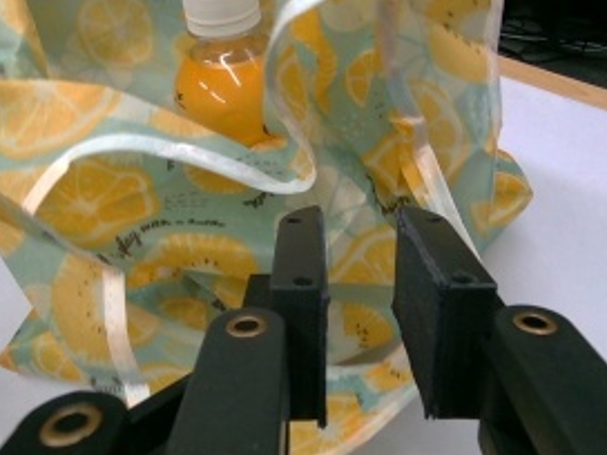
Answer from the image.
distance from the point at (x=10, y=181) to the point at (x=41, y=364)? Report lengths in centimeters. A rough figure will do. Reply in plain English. Approximately 13 centimetres.
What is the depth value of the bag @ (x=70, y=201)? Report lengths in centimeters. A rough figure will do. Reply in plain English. Somewhere near 16 centimetres.
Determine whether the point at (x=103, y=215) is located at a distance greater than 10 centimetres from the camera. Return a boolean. True
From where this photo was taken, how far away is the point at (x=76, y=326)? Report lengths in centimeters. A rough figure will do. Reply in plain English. Estimated at 19 centimetres.
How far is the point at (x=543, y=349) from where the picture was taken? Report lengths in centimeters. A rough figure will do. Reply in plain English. I'd say 6 centimetres.
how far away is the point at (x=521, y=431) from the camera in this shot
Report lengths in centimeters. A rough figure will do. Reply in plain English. Approximately 7 centimetres.
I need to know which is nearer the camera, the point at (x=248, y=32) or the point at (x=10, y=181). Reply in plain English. That's the point at (x=10, y=181).
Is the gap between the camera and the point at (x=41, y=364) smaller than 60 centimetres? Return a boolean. True
